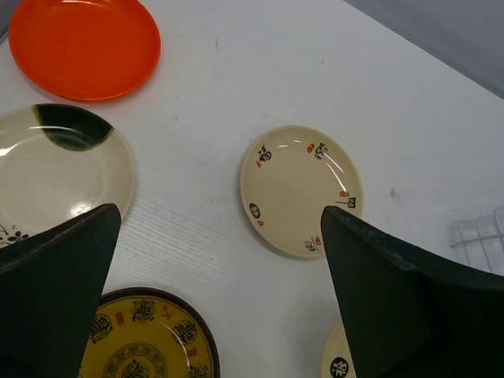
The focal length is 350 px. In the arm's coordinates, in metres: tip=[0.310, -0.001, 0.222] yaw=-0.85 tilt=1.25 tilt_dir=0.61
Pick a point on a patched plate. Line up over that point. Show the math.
Patched plate: at (147, 334)
Where the gripper would land: (164, 259)
Gap right in the picture ≈ -0.011 m
Gap up in the picture ≈ -0.067 m
Picture right, in the arm's axes = (cos(yaw), sin(yaw)) = (cos(-0.85), sin(-0.85)) = (0.660, -0.751)
Picture up, in the arm's axes = (-sin(yaw), cos(yaw)) = (0.751, 0.660)
Move = gap right × picture right + gap up × picture up = -0.011 × (0.660, -0.751) + (-0.067) × (0.751, 0.660) = (-0.058, -0.036) m
Target = tip + move = (0.310, -0.001) + (-0.058, -0.036) = (0.252, -0.037) m
Distance to move = √((-0.058)² + (-0.036)²) = 0.068 m
Lined up to begin with (within 0.02 m)? 0.068 ≥ 0.02, so no
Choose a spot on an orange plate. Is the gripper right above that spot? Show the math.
Orange plate: at (84, 40)
Where the gripper would land: (164, 259)
Gap right in the picture ≈ -0.104 m
Gap up in the picture ≈ 0.229 m
Picture right, in the arm's axes = (cos(yaw), sin(yaw)) = (cos(-0.85), sin(-0.85)) = (0.660, -0.751)
Picture up, in the arm's axes = (-sin(yaw), cos(yaw)) = (0.751, 0.660)
Move = gap right × picture right + gap up × picture up = -0.104 × (0.660, -0.751) + 0.229 × (0.751, 0.660) = (0.103, 0.229) m
Target = tip + move = (0.310, -0.001) + (0.103, 0.229) = (0.413, 0.228) m
Distance to move = √(0.103² + 0.229²) = 0.251 m
Lined up (within 0.02 m)? 0.251 ≥ 0.02, so no
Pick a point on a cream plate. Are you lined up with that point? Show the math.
Cream plate: at (295, 173)
Where the gripper would land: (164, 259)
Gap right in the picture ≈ 0.143 m
Gap up in the picture ≈ 0.101 m
Picture right, in the arm's axes = (cos(yaw), sin(yaw)) = (cos(-0.85), sin(-0.85)) = (0.660, -0.751)
Picture up, in the arm's axes = (-sin(yaw), cos(yaw)) = (0.751, 0.660)
Move = gap right × picture right + gap up × picture up = 0.143 × (0.660, -0.751) + 0.101 × (0.751, 0.660) = (0.170, -0.041) m
Target = tip + move = (0.310, -0.001) + (0.170, -0.041) = (0.480, -0.042) m
Distance to move = √(0.170² + (-0.041)²) = 0.175 m
Lined up (within 0.02 m)? 0.175 ≥ 0.02, so no
